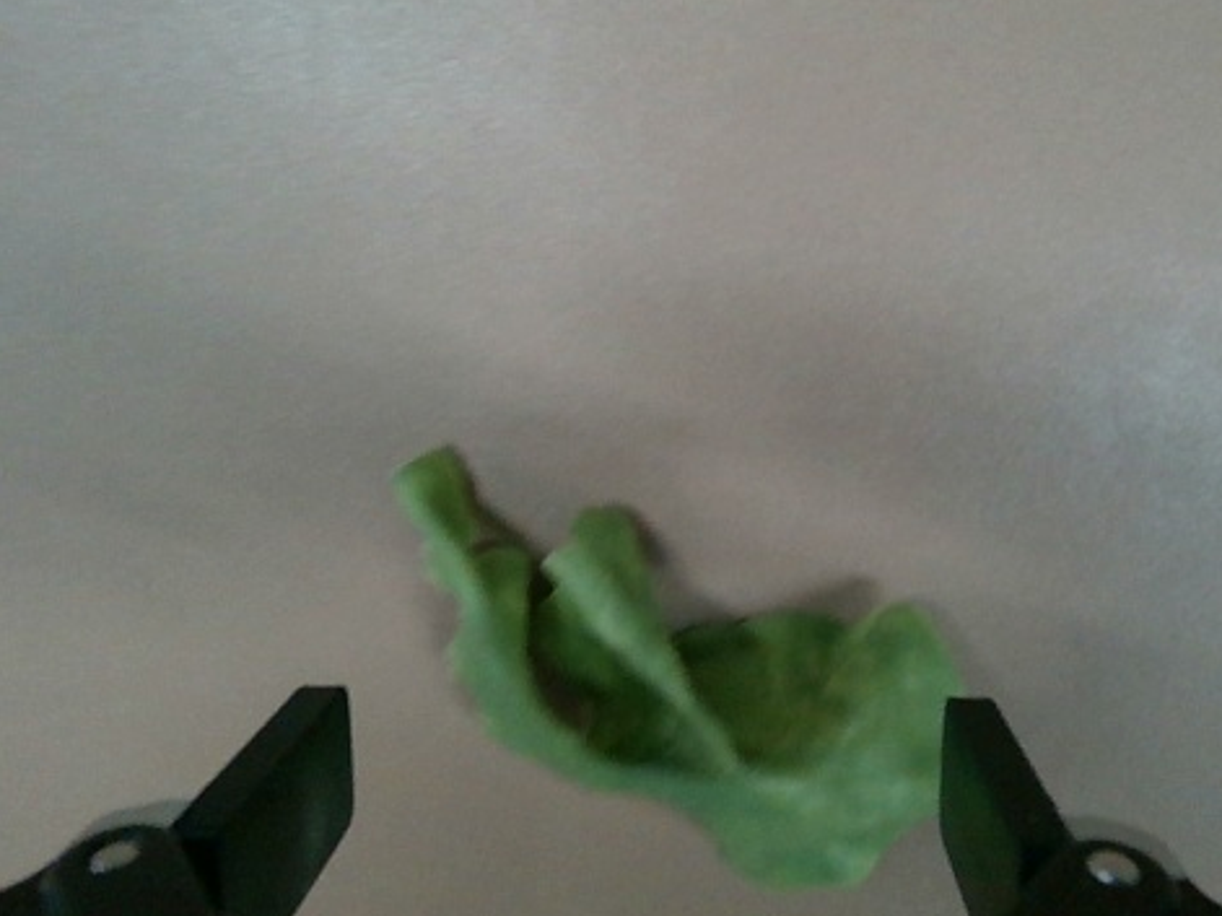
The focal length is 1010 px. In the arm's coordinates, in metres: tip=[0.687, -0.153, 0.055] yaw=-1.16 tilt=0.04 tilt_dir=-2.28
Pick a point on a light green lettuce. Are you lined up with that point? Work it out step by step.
Light green lettuce: at (782, 727)
Spot straight below the gripper: (653, 685)
Offset right in the image ≈ 0.024 m
Offset up in the image ≈ -0.013 m
Image right, in the arm's axes = (cos(yaw), sin(yaw)) = (cos(-1.16), sin(-1.16)) = (0.399, -0.917)
Image up, in the arm's axes = (-sin(yaw), cos(yaw)) = (0.917, 0.399)
Move = offset right * image right + offset up * image up = 0.024 * (0.399, -0.917) + (-0.013) * (0.917, 0.399) = (-0.002, -0.027) m
New position = tip + move = (0.687, -0.153) + (-0.002, -0.027) = (0.685, -0.180) m
Distance to move = sqrt((-0.002)^2 + (-0.027)^2) = 0.027 m
Lined up (within 0.02 m)? 0.027 >= 0.02, so no
